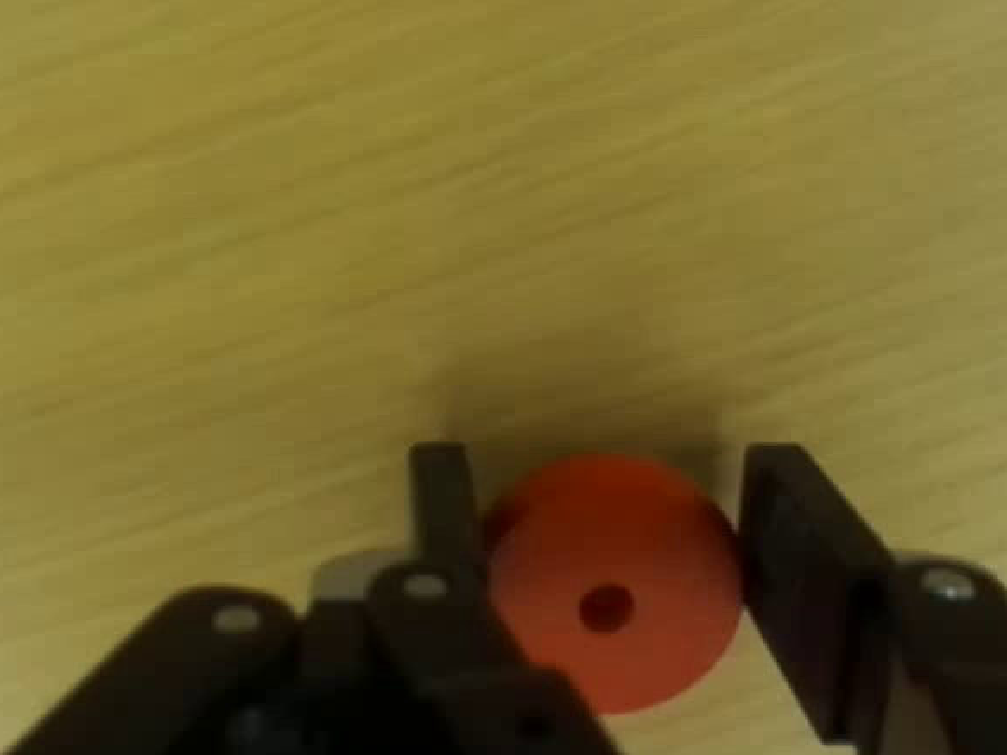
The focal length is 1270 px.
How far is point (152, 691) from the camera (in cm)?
10.7
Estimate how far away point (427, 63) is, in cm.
16.1
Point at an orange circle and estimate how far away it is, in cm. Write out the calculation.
Position in the image: (619, 596)
Edge pixels: (530, 478), (704, 674)
Apparent size = √((704 - 530)² + (674 - 478)²) = 262 px
Actual size ≈ 3.6 cm
Distance from the camera = focal length · actual size / apparent size = 1270 · 3.6 / 262 = 17.5 cm
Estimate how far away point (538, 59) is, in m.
0.161
